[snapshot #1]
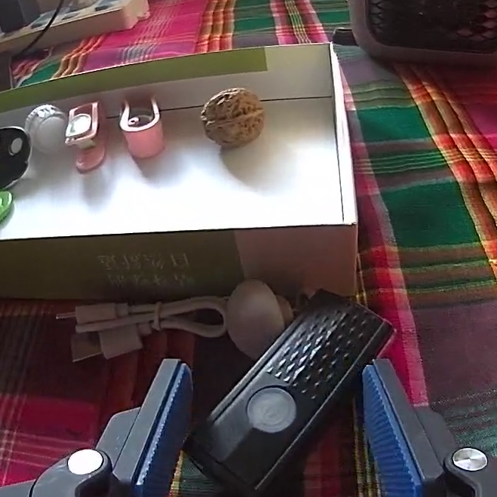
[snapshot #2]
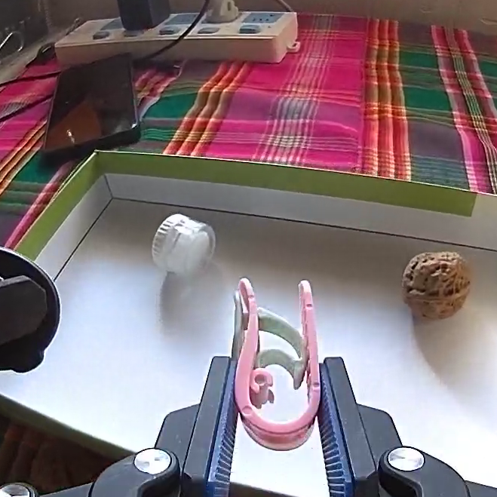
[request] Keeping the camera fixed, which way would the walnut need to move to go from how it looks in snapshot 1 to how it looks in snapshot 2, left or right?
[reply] right
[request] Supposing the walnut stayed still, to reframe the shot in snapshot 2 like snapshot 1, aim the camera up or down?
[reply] down
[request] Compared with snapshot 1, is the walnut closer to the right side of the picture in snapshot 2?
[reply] yes
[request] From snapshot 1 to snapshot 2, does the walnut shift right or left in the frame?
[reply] right
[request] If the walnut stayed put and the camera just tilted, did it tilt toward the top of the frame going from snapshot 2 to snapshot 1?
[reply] no
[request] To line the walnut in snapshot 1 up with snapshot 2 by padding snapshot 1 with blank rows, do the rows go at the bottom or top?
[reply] top
